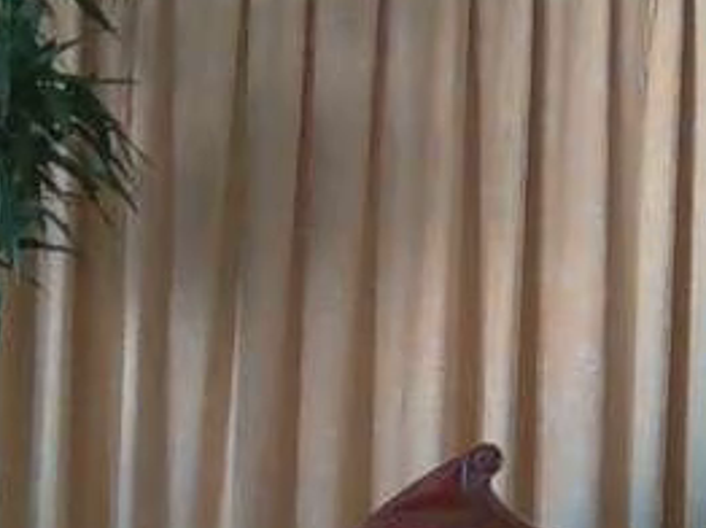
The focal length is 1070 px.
From where this photo was taken, how far away is pixel 532,44 in meters?
Its depth is about 2.48 m.
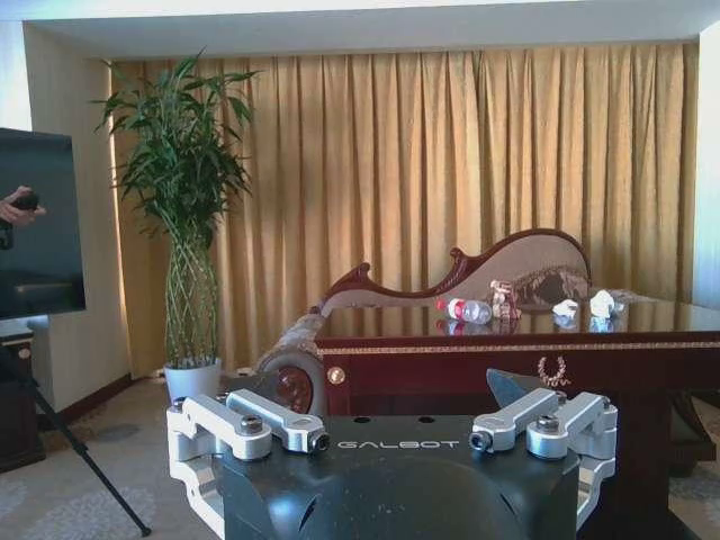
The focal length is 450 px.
From where this photo was taken, how far away is pixel 505,159 in meters?
Its depth is about 3.20 m.
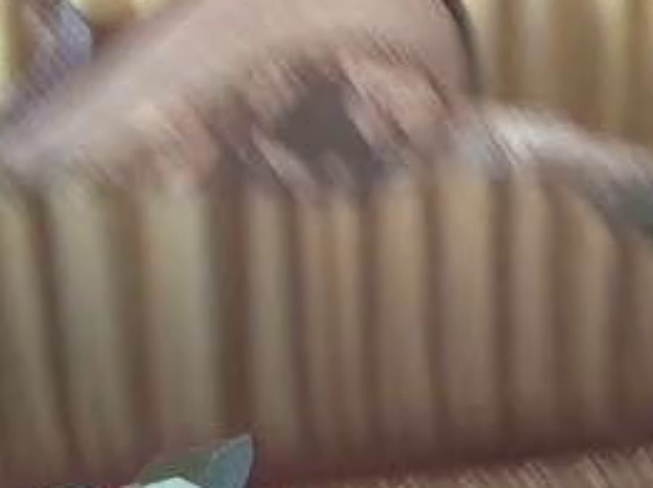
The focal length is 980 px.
From where this photo was taken, how far away is pixel 414,73 in meters?
Its depth is about 1.67 m.
